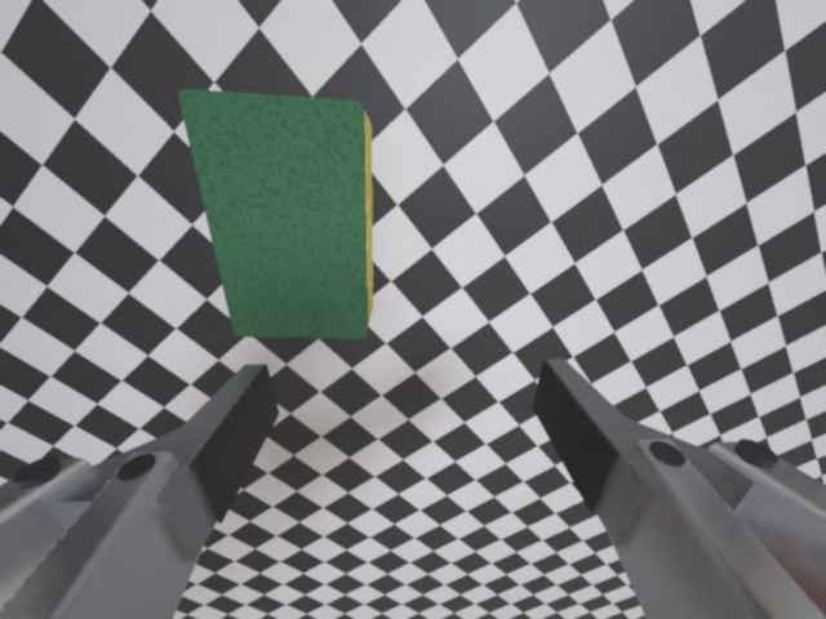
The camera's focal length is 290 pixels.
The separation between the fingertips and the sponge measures 7 centimeters.
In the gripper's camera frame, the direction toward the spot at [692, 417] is down.
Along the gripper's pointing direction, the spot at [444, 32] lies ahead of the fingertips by 8 centimeters.
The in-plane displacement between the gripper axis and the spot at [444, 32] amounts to 2 centimeters to the right and 10 centimeters up.
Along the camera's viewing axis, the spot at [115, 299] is 15 centimeters out.
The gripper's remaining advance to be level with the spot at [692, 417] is 8 centimeters.
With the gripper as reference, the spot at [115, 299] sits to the left.
